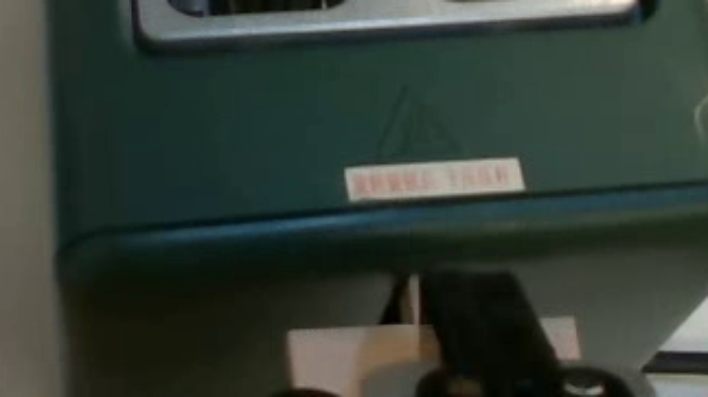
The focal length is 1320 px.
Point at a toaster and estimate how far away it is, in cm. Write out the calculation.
Position in the image: (294, 128)
Edges: (49, 39), (706, 2)
Size in the image = sqrt((706 - 49)^2 + (39 - 2)^2) = 658 px
True size: about 12.3 cm
Distance from the camera = focal length * true size / size in the image = 1320 * 12.3 / 658 = 24.7 cm
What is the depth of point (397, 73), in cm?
23.7
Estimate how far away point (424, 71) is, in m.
0.24
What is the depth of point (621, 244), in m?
0.23
